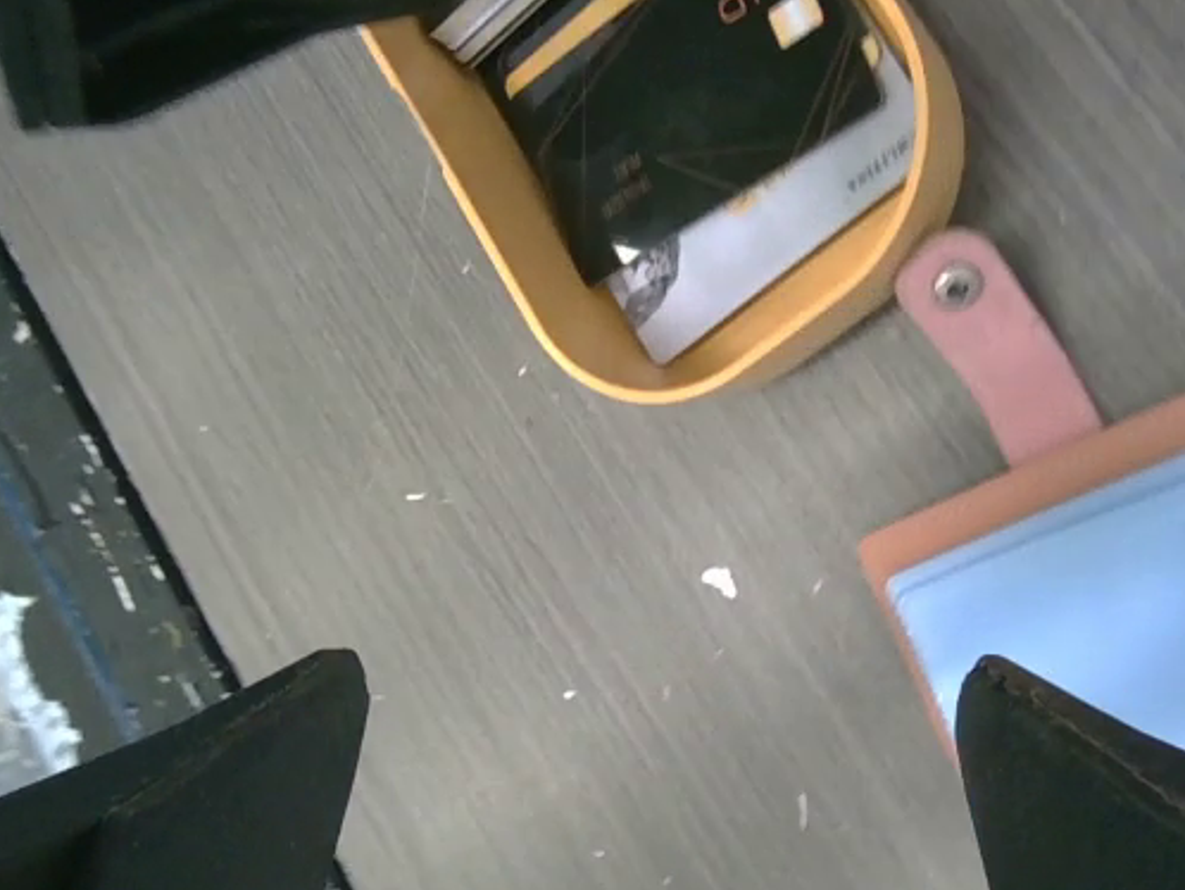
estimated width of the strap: 2 cm
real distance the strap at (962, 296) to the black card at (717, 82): 8 cm
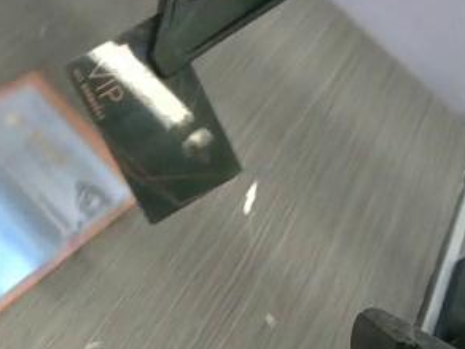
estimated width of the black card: 5 cm
